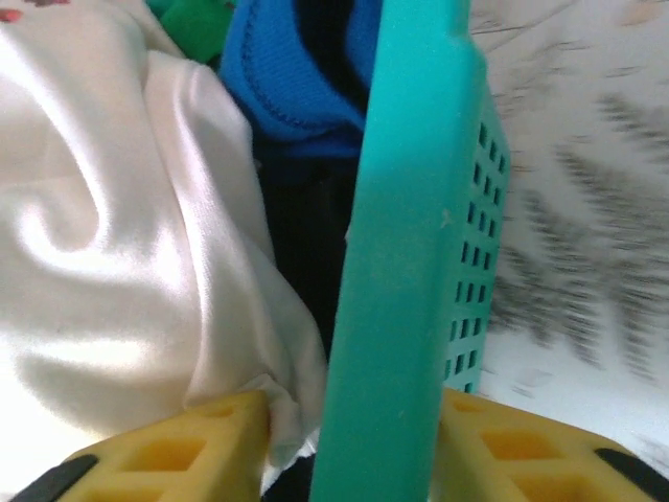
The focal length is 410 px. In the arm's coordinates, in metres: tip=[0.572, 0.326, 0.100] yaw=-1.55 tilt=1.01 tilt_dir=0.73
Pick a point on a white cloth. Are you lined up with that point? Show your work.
White cloth: pixel (147, 305)
Spot straight below the gripper: (342, 406)
Error right in the picture ≈ -0.015 m
Error up in the picture ≈ 0.021 m
Picture right, in the arm's axes = (cos(yaw), sin(yaw)) = (cos(-1.55), sin(-1.55)) = (0.021, -1.000)
Picture up, in the arm's axes = (-sin(yaw), cos(yaw)) = (1.000, 0.021)
Move = error right × picture right + error up × picture up = -0.015 × (0.021, -1.000) + 0.021 × (1.000, 0.021) = (0.021, 0.015) m
Goal = tip + move = (0.572, 0.326) + (0.021, 0.015) = (0.593, 0.341) m
Distance to move = √(0.021² + 0.015²) = 0.026 m
Lined up (within 0.02 m)? 0.026 ≥ 0.02, so no
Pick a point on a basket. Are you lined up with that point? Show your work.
Basket: pixel (433, 178)
Spot straight below the gripper: (342, 406)
Error right in the picture ≈ 0.044 m
Error up in the picture ≈ 0.034 m
Picture right, in the arm's axes = (cos(yaw), sin(yaw)) = (cos(-1.55), sin(-1.55)) = (0.021, -1.000)
Picture up, in the arm's axes = (-sin(yaw), cos(yaw)) = (1.000, 0.021)
Move = error right × picture right + error up × picture up = 0.044 × (0.021, -1.000) + 0.034 × (1.000, 0.021) = (0.035, -0.043) m
Goal = tip + move = (0.572, 0.326) + (0.035, -0.043) = (0.607, 0.283) m
Distance to move = √(0.035² + (-0.043)²) = 0.055 m
Lined up (within 0.02 m)? 0.055 ≥ 0.02, so no
